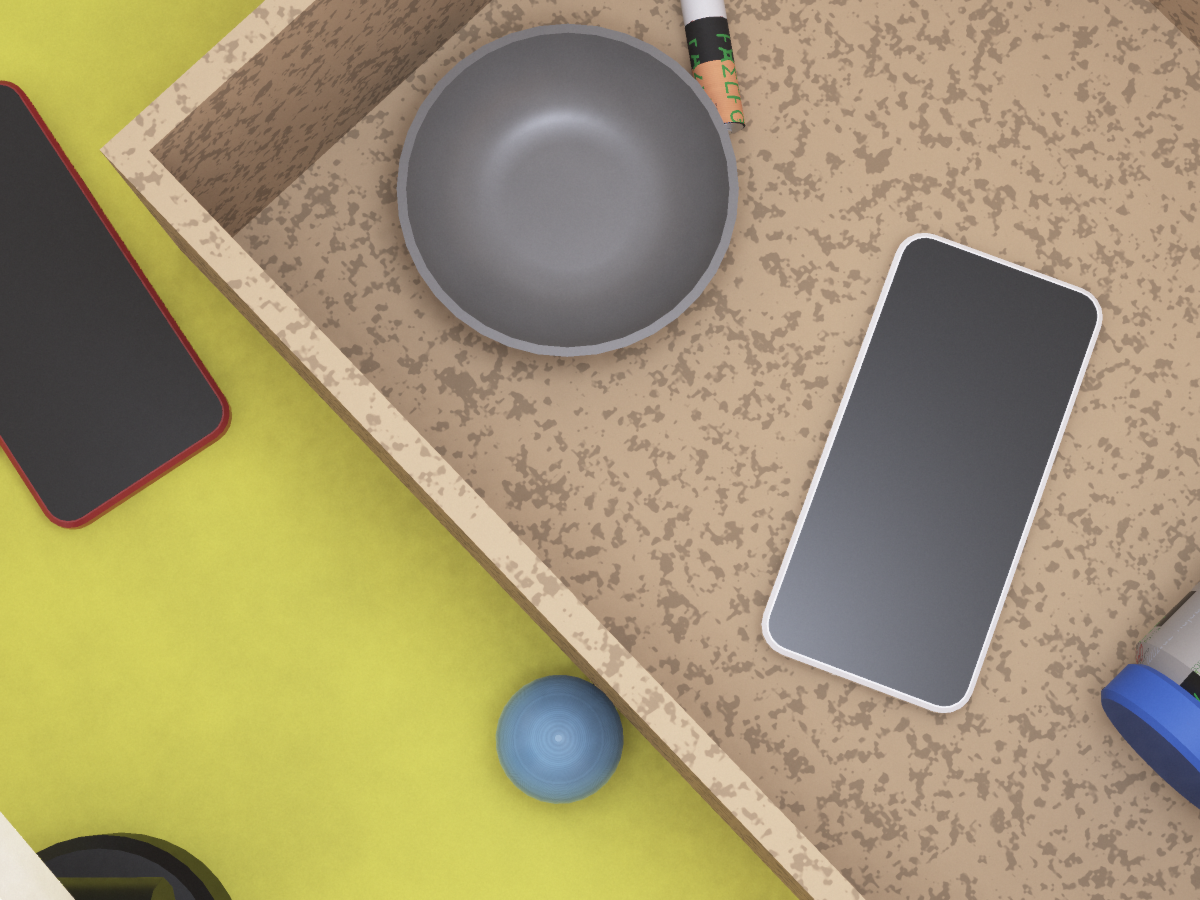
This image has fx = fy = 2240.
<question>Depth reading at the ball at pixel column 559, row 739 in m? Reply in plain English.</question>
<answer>The depth of the ball at pixel column 559, row 739 is 0.677 metres.</answer>
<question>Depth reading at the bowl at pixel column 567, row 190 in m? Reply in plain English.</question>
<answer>The depth of the bowl at pixel column 567, row 190 is 0.735 metres.</answer>
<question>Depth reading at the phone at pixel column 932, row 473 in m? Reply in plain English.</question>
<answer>The depth of the phone at pixel column 932, row 473 is 0.717 metres.</answer>
